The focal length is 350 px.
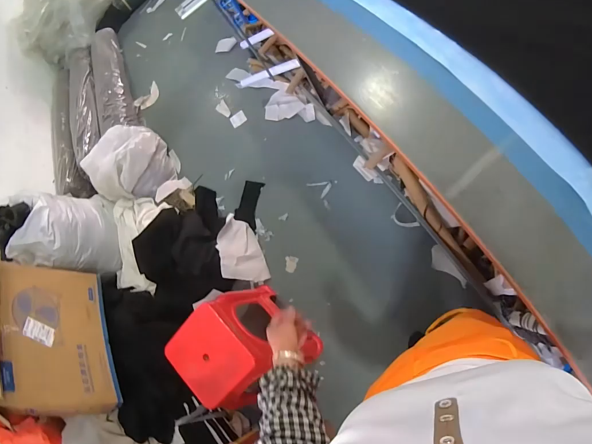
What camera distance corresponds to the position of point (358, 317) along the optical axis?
1334mm

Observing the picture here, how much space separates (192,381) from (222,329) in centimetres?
23.1

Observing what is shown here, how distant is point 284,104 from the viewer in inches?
65.70

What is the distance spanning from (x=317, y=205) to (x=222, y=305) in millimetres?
595

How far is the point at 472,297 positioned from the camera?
121.0 cm

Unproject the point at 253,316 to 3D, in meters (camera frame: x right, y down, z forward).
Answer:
(-0.172, 0.369, 1.346)

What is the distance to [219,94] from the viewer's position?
185.1 centimetres

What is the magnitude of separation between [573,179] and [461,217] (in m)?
0.228

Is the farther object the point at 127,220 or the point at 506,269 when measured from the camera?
the point at 127,220

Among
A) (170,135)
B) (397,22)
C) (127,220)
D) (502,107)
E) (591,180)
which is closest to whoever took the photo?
(591,180)

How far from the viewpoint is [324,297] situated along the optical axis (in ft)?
4.561

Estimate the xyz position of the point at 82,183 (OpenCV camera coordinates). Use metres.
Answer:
(-1.343, -0.229, 1.899)

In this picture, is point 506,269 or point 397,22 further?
point 397,22

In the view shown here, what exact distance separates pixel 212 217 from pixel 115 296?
1.916 ft

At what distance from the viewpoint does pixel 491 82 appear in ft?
1.894

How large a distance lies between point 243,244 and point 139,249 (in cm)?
54.8

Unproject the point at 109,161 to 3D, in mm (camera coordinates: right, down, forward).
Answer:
(-937, -292, 1564)

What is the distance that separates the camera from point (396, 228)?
4.404ft

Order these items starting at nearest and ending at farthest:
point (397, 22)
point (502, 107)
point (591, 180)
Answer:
point (591, 180), point (502, 107), point (397, 22)

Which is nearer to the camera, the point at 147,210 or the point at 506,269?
the point at 506,269

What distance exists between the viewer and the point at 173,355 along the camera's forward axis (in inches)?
42.22

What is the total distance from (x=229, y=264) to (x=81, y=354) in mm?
726

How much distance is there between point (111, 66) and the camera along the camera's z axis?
206.9 centimetres
